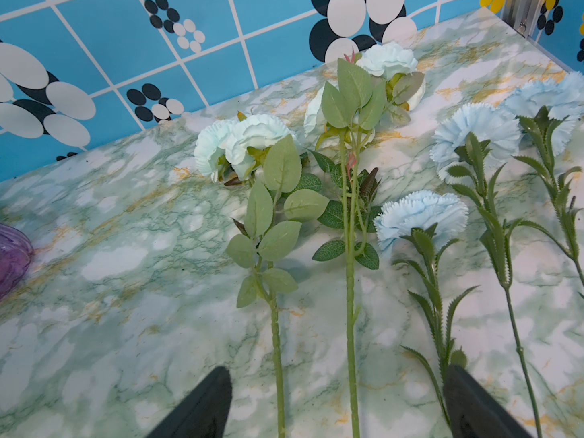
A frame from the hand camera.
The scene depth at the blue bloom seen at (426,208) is 19.8 cm.
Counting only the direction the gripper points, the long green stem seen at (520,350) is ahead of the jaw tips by 6.9 cm.
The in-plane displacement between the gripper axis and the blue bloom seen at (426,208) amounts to 6.9 cm right and 1.1 cm up.
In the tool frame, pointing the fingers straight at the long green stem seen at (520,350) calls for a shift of 12.9 cm right and 6.5 cm down.
